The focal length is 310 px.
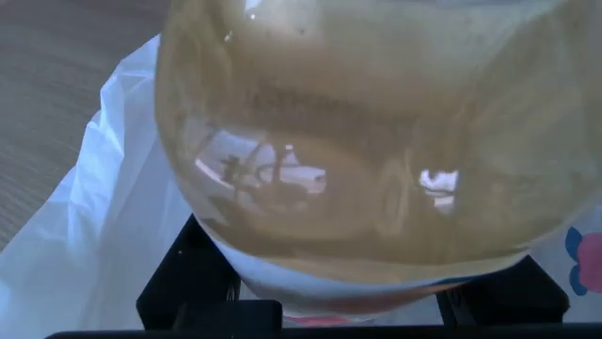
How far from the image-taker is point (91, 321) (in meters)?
0.161

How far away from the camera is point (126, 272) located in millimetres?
176

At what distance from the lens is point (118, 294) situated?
17.1 centimetres

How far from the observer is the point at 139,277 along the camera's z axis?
0.177 meters
